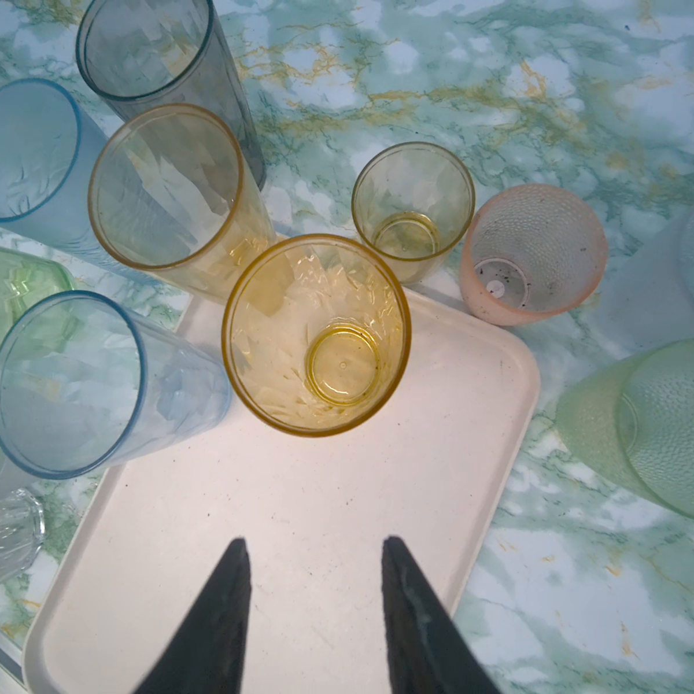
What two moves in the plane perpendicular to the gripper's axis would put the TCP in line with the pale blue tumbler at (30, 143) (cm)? Left by 18.1 centimetres, up by 7.9 centimetres
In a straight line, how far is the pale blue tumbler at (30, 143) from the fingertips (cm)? 29.4 centimetres
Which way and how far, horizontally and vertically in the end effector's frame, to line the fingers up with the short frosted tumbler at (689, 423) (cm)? Right by 17.1 centimetres, down by 2.5 centimetres
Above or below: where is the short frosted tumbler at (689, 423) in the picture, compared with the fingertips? Above
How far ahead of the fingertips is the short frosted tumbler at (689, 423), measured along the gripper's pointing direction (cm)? 7.7 centimetres
